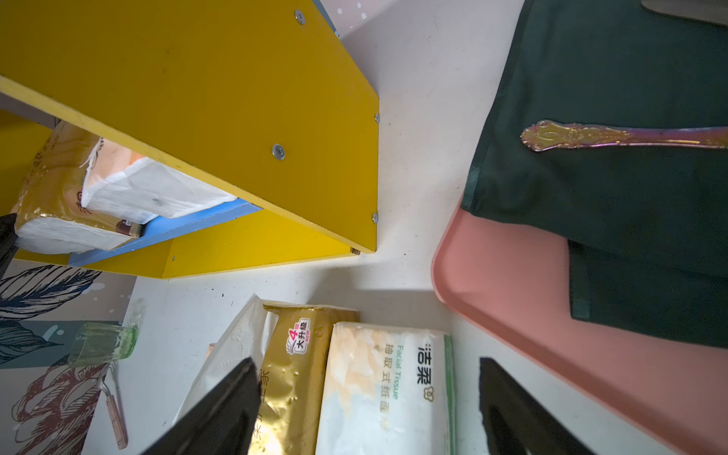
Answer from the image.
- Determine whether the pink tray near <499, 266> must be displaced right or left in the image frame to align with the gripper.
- Left
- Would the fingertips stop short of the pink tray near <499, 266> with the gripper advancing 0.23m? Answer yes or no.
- No
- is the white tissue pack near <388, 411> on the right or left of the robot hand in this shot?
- Right
